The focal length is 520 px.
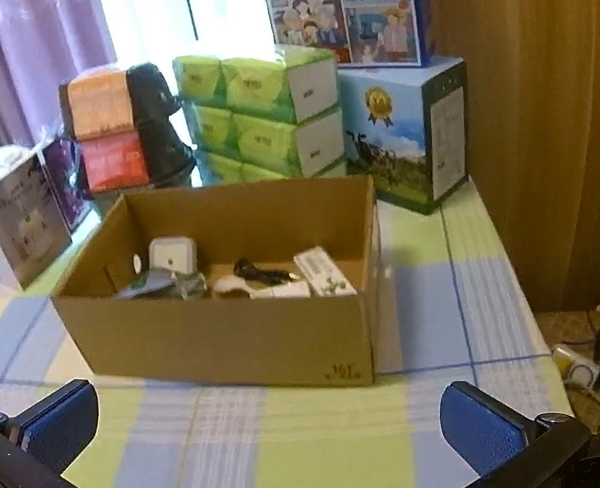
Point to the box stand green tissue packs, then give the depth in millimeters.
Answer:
(264, 111), 687 millimeters

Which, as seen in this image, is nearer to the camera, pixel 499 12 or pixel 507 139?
pixel 499 12

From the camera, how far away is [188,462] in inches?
18.88

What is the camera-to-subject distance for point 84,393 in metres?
0.109

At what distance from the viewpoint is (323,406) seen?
0.516 meters

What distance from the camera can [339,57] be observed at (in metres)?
0.718

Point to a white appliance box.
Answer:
(5, 213)

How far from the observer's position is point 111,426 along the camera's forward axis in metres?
0.525

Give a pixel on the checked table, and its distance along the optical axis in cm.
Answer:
[271,448], 48.4 cm

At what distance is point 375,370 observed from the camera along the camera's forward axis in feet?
1.782

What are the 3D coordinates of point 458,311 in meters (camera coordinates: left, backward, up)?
(-0.186, -0.595, -0.078)

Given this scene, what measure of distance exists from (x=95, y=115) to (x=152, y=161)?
113 millimetres

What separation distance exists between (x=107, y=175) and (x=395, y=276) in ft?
1.491

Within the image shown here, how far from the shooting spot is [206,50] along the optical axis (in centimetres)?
74.6

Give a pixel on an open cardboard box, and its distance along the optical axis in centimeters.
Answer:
(229, 343), 51.1 centimeters

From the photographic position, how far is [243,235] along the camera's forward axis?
0.693m

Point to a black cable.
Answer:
[264,272]

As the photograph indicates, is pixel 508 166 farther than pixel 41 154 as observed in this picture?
Yes

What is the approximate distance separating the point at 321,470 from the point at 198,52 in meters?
0.599

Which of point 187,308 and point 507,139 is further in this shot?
point 507,139

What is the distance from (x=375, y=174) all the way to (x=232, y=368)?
15.12 inches

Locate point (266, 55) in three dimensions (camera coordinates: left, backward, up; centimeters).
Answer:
(4.3, -66.7, 25.0)
